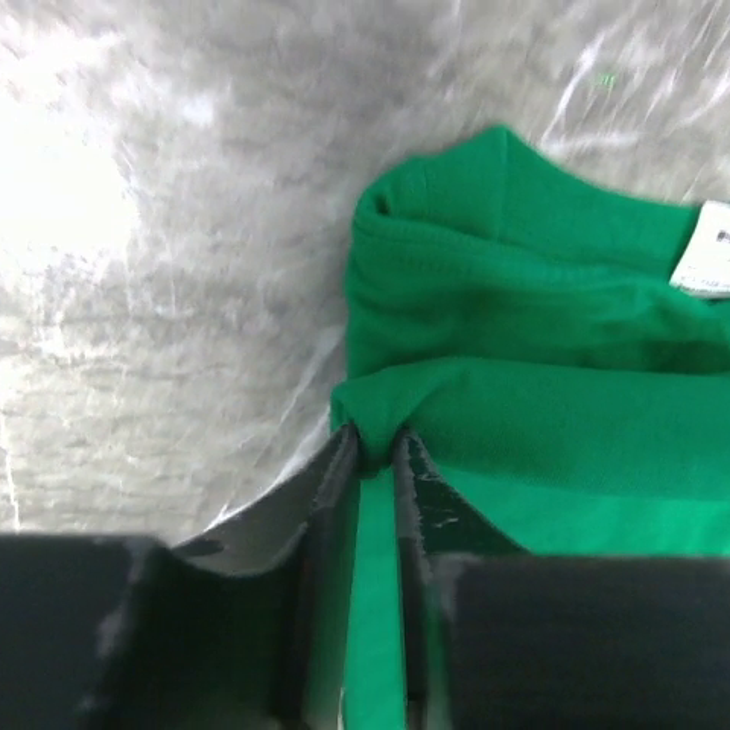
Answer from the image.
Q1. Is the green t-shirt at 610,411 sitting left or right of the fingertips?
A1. Confirmed: right.

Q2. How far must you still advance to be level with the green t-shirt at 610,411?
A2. About 13 millimeters.

